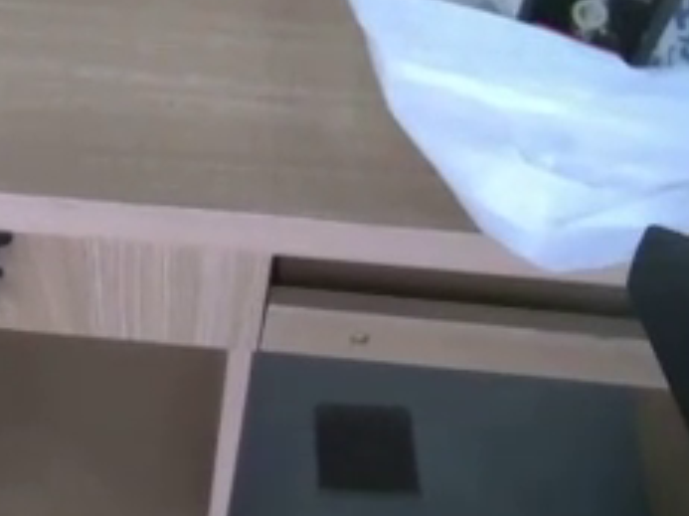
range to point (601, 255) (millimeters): 459
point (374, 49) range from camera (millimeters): 427
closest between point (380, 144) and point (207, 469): point (380, 144)
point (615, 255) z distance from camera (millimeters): 461
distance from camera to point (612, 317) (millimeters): 587
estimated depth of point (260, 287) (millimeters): 531
